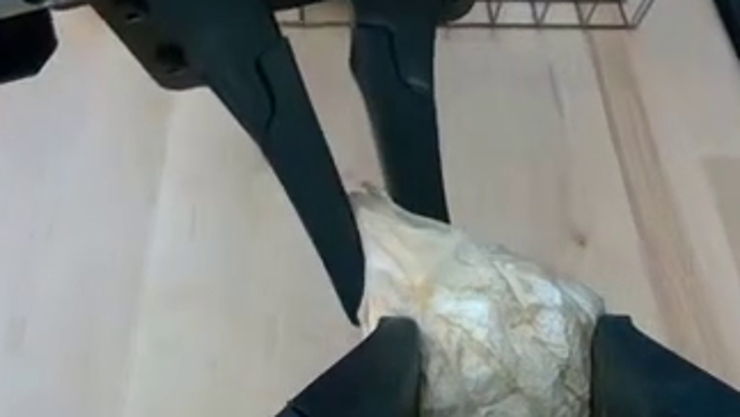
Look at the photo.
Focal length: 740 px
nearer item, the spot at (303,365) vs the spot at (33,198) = spot at (303,365)
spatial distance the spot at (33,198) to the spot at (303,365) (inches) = 6.2
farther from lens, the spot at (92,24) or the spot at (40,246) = spot at (92,24)
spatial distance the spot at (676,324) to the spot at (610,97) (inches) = 5.6
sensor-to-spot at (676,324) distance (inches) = 12.9
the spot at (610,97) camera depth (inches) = 16.1
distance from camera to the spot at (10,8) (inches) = 5.9
